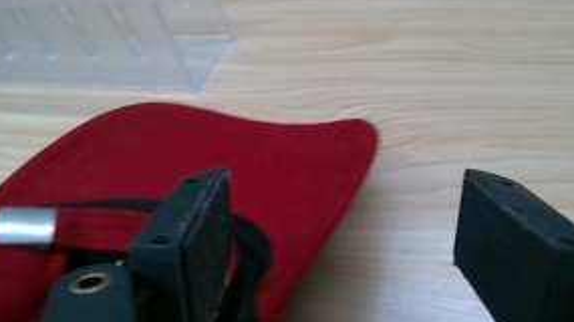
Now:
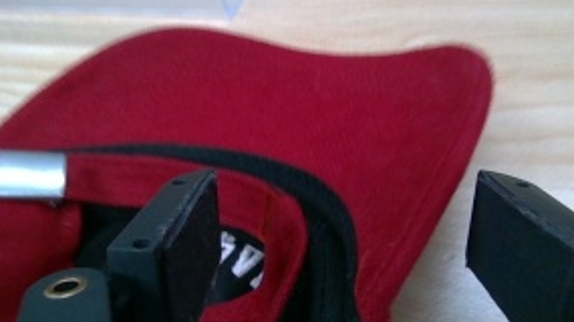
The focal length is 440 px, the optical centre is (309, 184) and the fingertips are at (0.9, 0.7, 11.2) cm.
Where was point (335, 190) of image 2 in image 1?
[265, 233]
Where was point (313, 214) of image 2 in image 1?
[248, 251]
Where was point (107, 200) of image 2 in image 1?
[88, 245]
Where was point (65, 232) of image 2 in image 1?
[52, 272]
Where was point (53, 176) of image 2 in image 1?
[45, 226]
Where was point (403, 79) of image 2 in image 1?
[323, 144]
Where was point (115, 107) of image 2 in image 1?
[96, 170]
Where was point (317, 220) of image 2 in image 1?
[251, 256]
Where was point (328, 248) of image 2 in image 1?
[254, 275]
